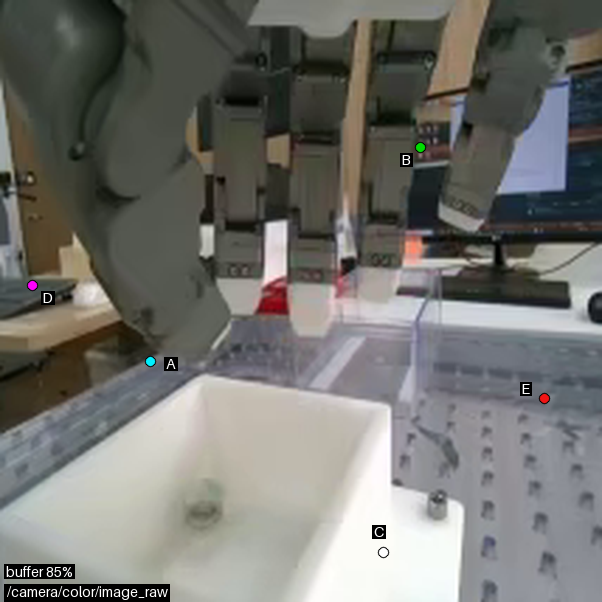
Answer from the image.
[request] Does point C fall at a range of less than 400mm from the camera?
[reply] yes
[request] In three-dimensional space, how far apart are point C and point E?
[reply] ~222mm
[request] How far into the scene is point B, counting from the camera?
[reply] ~1115mm
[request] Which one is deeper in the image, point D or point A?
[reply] point D
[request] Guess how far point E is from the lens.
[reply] ~313mm
